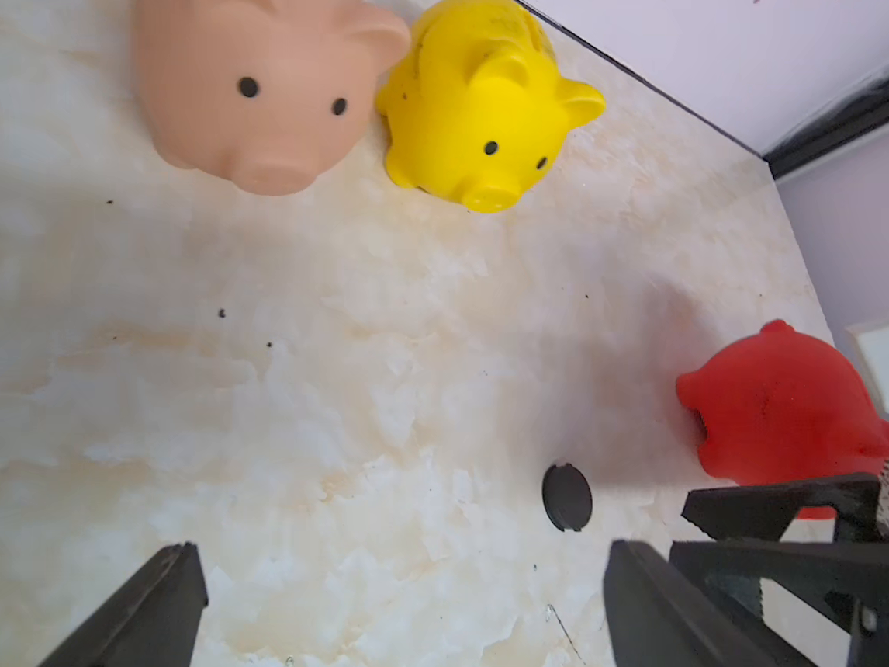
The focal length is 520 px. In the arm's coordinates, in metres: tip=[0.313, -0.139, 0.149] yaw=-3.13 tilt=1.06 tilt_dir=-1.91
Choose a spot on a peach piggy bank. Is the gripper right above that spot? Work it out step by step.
Peach piggy bank: at (261, 43)
Spot straight below the gripper: (206, 579)
Gap right in the picture ≈ -0.031 m (measured parallel to the ground, though from here the point appears right of the landing spot)
Gap up in the picture ≈ 0.157 m
Picture right, in the arm's axes = (cos(yaw), sin(yaw)) = (cos(-3.13), sin(-3.13)) = (-1.000, -0.012)
Picture up, in the arm's axes = (-sin(yaw), cos(yaw)) = (0.012, -1.000)
Move = gap right × picture right + gap up × picture up = -0.031 × (-1.000, -0.012) + 0.157 × (0.012, -1.000) = (0.033, -0.157) m
New position = tip + move = (0.313, -0.139) + (0.033, -0.157) = (0.346, -0.296) m
Distance to move = √(0.033² + (-0.157)²) = 0.160 m
Lined up (within 0.02 m)? 0.160 ≥ 0.02, so no
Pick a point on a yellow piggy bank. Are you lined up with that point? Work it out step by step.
Yellow piggy bank: at (479, 102)
Spot straight below the gripper: (206, 579)
Gap right in the picture ≈ 0.077 m
Gap up in the picture ≈ 0.196 m
Picture right, in the arm's axes = (cos(yaw), sin(yaw)) = (cos(-3.13), sin(-3.13)) = (-1.000, -0.012)
Picture up, in the arm's axes = (-sin(yaw), cos(yaw)) = (0.012, -1.000)
Move = gap right × picture right + gap up × picture up = 0.077 × (-1.000, -0.012) + 0.196 × (0.012, -1.000) = (-0.075, -0.197) m
New position = tip + move = (0.313, -0.139) + (-0.075, -0.197) = (0.238, -0.336) m
Distance to move = √((-0.075)² + (-0.197)²) = 0.211 m
Lined up (within 0.02 m)? 0.211 ≥ 0.02, so no
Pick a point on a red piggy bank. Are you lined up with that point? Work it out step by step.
Red piggy bank: at (778, 396)
Spot straight below the gripper: (206, 579)
Gap right in the picture ≈ 0.337 m
Gap up in the picture ≈ 0.100 m
Picture right, in the arm's axes = (cos(yaw), sin(yaw)) = (cos(-3.13), sin(-3.13)) = (-1.000, -0.012)
Picture up, in the arm's axes = (-sin(yaw), cos(yaw)) = (0.012, -1.000)
Move = gap right × picture right + gap up × picture up = 0.337 × (-1.000, -0.012) + 0.100 × (0.012, -1.000) = (-0.336, -0.104) m
New position = tip + move = (0.313, -0.139) + (-0.336, -0.104) = (-0.023, -0.243) m
Distance to move = √((-0.336)² + (-0.104)²) = 0.352 m
Lined up (within 0.02 m)? 0.352 ≥ 0.02, so no
